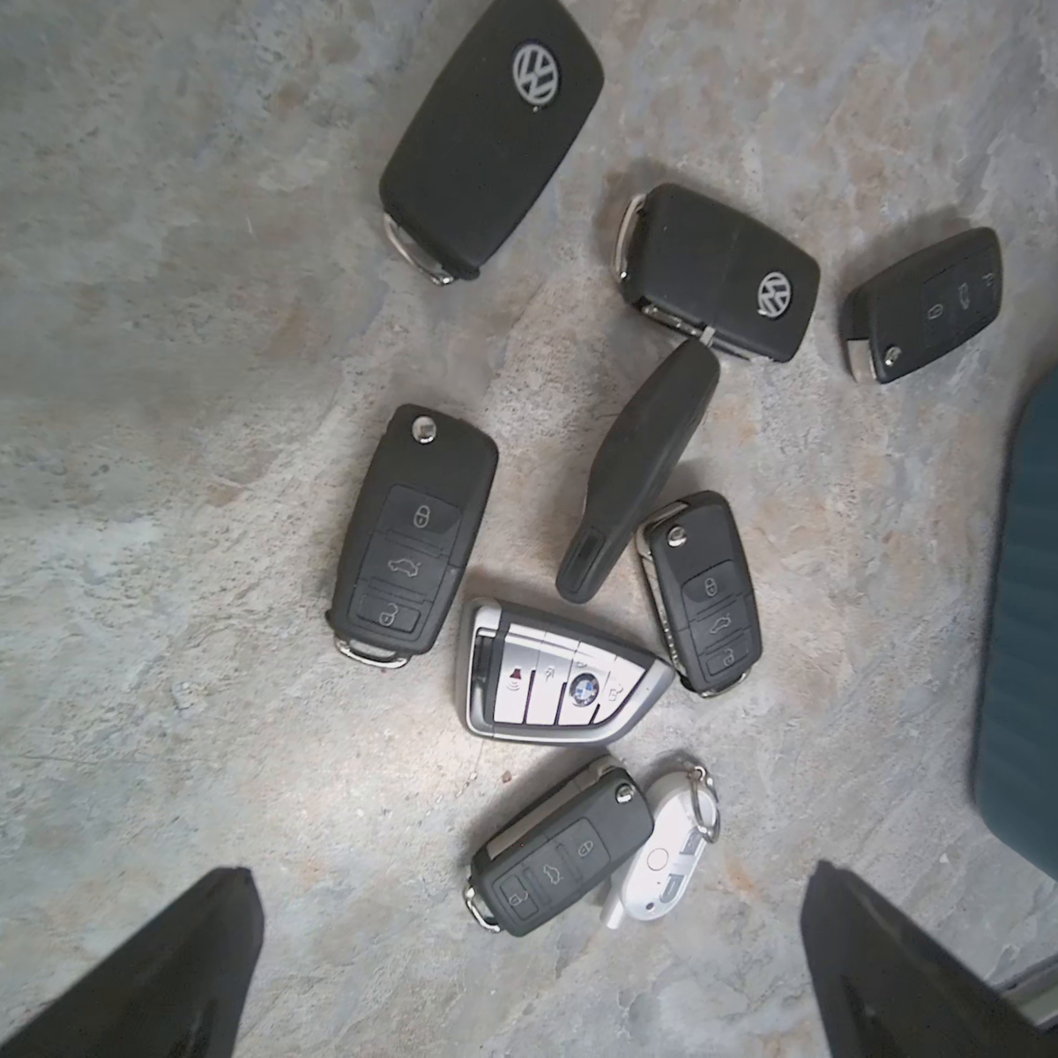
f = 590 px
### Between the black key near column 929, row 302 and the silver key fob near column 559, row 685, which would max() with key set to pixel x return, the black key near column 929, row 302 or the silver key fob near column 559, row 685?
the black key

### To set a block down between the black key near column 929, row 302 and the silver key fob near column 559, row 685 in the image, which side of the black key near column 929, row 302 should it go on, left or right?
left

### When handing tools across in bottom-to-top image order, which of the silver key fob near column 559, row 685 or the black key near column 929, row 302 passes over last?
the black key

